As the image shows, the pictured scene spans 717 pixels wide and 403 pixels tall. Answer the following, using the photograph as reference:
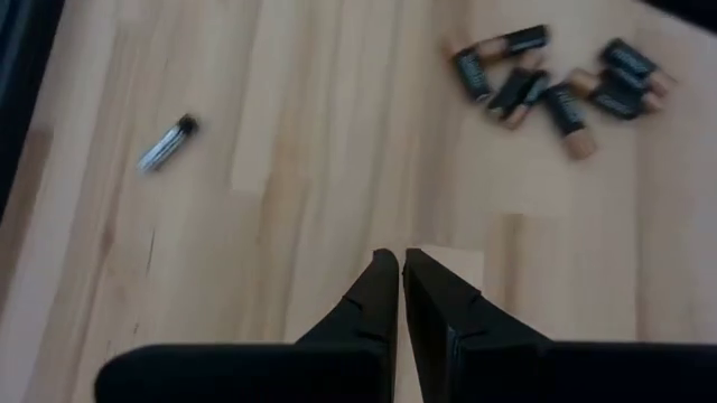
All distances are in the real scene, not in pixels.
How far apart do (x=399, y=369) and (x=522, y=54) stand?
21.0 cm

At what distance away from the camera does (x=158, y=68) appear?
0.23m

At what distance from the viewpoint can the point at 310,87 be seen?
0.23 metres

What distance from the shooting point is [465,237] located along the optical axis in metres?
0.22

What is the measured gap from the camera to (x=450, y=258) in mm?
218

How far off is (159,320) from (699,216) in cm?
33.4

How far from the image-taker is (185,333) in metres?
0.21

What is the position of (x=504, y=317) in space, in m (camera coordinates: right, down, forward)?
(0.026, 0.020, 0.065)

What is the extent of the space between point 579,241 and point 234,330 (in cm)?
21.3

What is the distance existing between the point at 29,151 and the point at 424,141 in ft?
0.81

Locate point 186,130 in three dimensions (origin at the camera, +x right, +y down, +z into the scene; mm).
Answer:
(-109, -47, 226)

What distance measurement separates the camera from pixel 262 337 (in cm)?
20.8

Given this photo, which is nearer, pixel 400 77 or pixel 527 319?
pixel 527 319

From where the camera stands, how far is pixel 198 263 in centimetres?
21.5

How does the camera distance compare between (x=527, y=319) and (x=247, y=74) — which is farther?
(x=247, y=74)

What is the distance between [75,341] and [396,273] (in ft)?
0.72

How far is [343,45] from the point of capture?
0.24 meters

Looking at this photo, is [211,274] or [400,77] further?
[400,77]

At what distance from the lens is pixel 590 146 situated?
22.1 cm

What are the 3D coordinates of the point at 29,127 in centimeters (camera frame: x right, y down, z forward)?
(-21.0, -4.9, 22.7)

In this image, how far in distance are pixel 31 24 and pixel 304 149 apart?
0.623 feet
